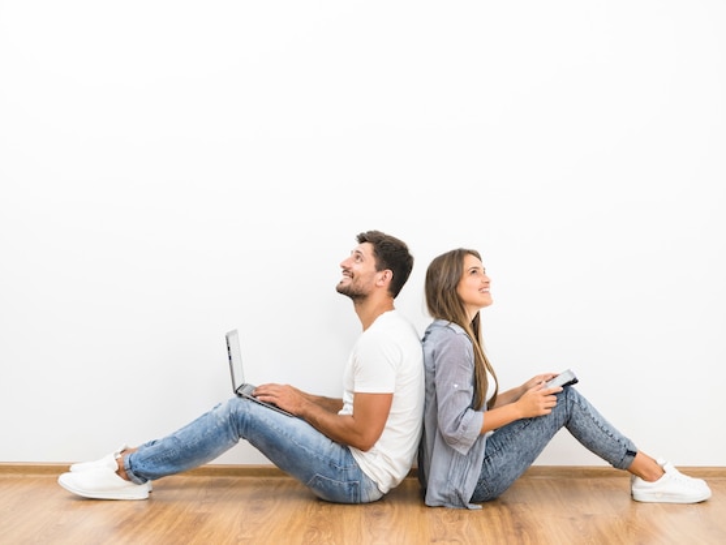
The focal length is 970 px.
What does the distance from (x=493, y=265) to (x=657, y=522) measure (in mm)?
1095

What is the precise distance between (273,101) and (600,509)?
1882 millimetres

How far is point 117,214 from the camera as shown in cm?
373

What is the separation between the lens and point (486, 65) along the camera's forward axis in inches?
143

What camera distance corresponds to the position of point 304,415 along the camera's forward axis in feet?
10.6

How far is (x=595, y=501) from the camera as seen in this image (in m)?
3.29

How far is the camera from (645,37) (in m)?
3.62

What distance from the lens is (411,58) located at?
3.65m

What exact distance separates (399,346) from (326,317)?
23.2 inches

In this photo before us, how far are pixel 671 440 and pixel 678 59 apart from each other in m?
1.42

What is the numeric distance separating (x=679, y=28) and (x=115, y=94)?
2145 mm

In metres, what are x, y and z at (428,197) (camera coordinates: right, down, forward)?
(0.24, -0.28, 3.64)

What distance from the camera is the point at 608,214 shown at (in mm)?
3621

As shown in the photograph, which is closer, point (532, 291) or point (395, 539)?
point (395, 539)

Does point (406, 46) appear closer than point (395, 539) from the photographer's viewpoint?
No

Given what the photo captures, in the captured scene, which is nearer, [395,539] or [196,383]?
[395,539]

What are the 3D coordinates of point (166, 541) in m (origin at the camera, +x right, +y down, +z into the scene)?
(-0.57, 0.78, 2.82)

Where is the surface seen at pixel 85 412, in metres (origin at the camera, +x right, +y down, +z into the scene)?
(-1.07, 0.54, 3.74)

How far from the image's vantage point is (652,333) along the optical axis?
362cm

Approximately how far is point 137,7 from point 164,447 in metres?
1.68

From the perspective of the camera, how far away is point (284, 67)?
3680mm
